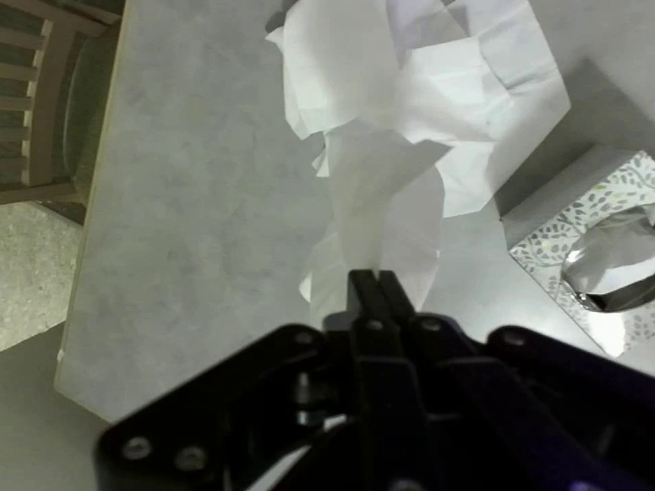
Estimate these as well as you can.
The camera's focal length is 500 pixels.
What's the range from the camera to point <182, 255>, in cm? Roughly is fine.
65 centimetres
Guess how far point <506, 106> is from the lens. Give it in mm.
495 millimetres
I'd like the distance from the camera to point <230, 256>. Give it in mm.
633 millimetres
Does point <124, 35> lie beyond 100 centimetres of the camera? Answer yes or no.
No
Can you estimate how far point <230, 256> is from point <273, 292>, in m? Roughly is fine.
0.07 metres
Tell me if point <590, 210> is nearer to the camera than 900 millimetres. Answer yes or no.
Yes
